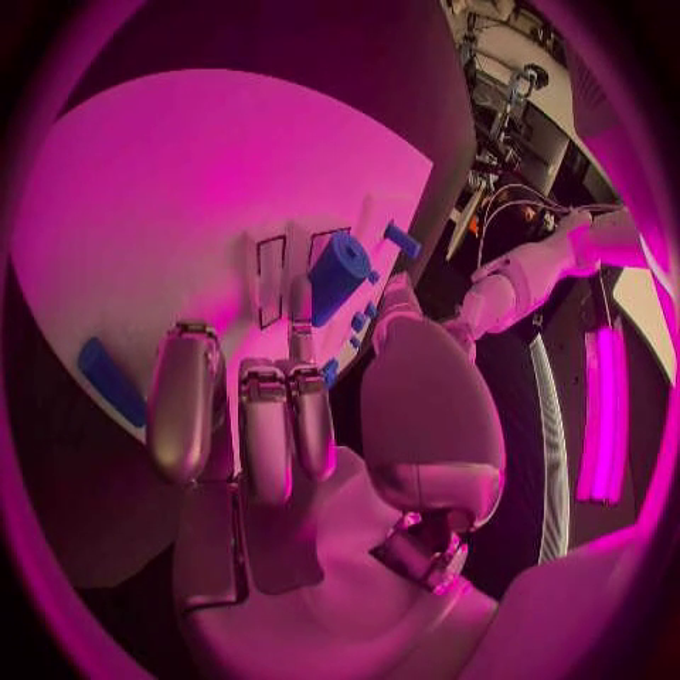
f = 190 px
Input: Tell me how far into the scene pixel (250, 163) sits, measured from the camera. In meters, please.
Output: 0.074m
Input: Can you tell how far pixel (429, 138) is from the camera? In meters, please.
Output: 0.180m
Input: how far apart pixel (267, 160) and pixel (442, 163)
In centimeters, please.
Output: 33.6cm
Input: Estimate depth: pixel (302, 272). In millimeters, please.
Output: 126mm
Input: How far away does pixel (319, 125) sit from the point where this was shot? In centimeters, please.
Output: 8.6cm
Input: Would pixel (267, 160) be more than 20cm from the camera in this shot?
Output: No
